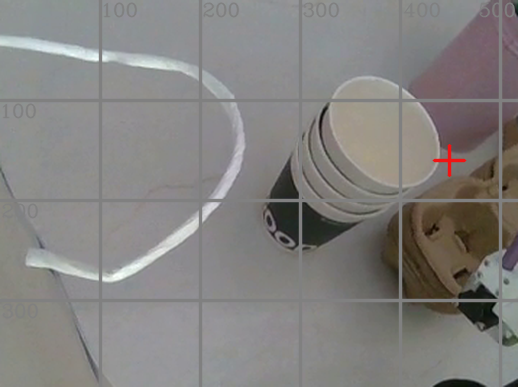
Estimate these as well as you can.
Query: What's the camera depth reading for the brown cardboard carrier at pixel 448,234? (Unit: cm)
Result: 53.0 cm
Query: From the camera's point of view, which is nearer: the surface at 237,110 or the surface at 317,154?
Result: the surface at 317,154
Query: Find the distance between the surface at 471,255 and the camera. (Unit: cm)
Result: 52.7 cm
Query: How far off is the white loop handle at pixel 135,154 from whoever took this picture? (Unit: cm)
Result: 50.2 cm
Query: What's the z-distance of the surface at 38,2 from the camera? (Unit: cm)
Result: 54.0 cm
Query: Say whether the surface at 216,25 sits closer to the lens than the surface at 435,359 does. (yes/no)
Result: no
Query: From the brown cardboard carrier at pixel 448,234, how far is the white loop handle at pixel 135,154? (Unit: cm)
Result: 29.3 cm
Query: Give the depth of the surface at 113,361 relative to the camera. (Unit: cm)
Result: 41.4 cm
